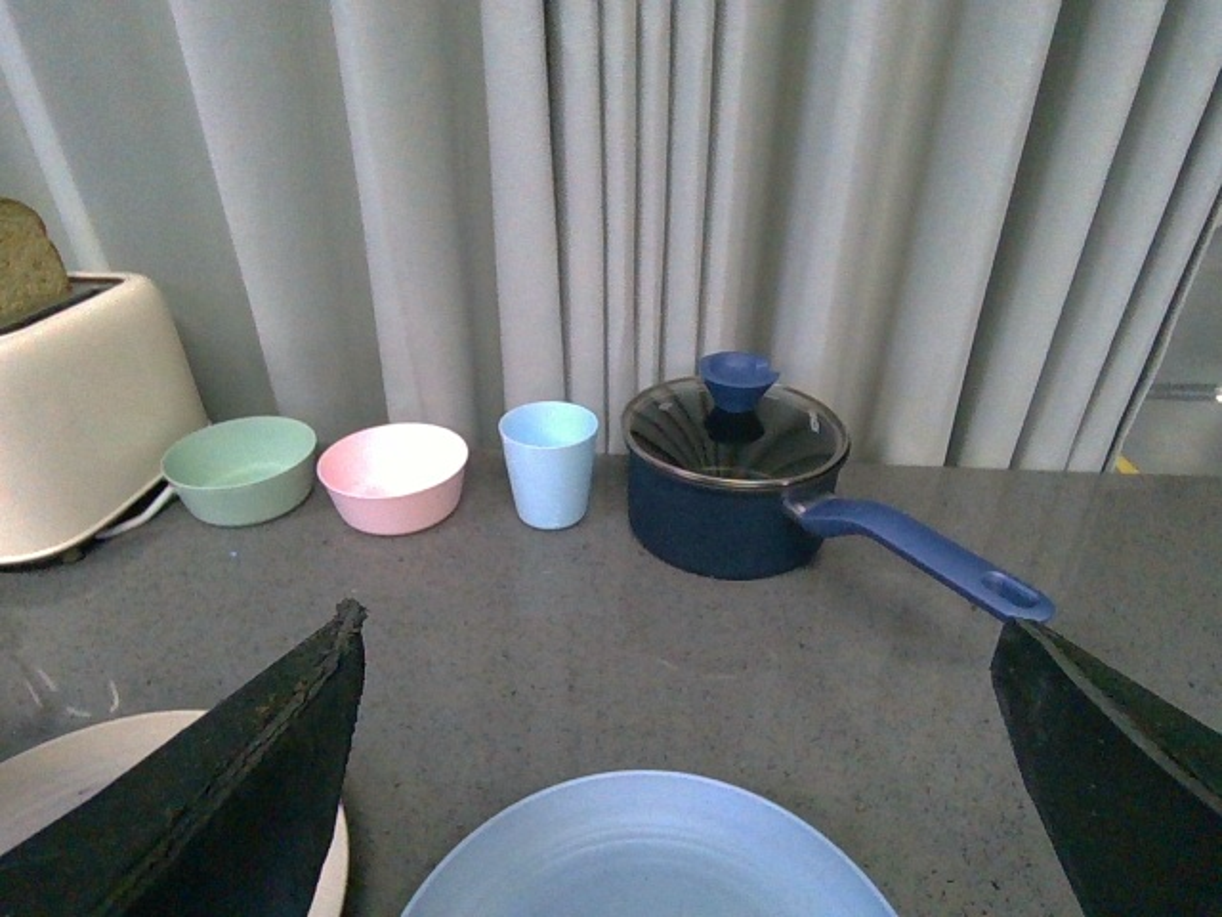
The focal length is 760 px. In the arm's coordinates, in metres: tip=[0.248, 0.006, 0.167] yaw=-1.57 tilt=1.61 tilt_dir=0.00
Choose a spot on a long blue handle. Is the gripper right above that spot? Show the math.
Long blue handle: pixel (829, 516)
Spot straight below the gripper: below the image
Gap right in the image ≈ 0.127 m
Gap up in the image ≈ 0.345 m
Image right, in the arm's axes = (cos(yaw), sin(yaw)) = (cos(-1.57), sin(-1.57)) = (0.001, -1.000)
Image up, in the arm's axes = (-sin(yaw), cos(yaw)) = (1.000, 0.001)
Move = gap right · image right + gap up · image up = 0.127 · (0.001, -1.000) + 0.345 · (1.000, 0.001) = (0.345, -0.127) m
Target = tip + move = (0.248, 0.006) + (0.345, -0.127) = (0.593, -0.121) m
Distance to move = √(0.345² + (-0.127)²) = 0.368 m
Lined up (within 0.02 m)? 0.368 ≥ 0.02, so no
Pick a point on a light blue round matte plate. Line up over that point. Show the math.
Light blue round matte plate: pixel (625, 841)
Spot straight below the gripper: below the image
Gap right in the image ≈ -0.009 m
Gap up in the image ≈ 0.158 m
Image right, in the arm's axes = (cos(yaw), sin(yaw)) = (cos(-1.57), sin(-1.57)) = (0.001, -1.000)
Image up, in the arm's axes = (-sin(yaw), cos(yaw)) = (1.000, 0.001)
Move = gap right · image right + gap up · image up = -0.009 · (0.001, -1.000) + 0.158 · (1.000, 0.001) = (0.158, 0.009) m
Target = tip + move = (0.248, 0.006) + (0.158, 0.009) = (0.406, 0.015) m
Distance to move = √(0.158² + 0.009²) = 0.158 m
Lined up before moving (within 0.02 m)? 0.158 ≥ 0.02, so no
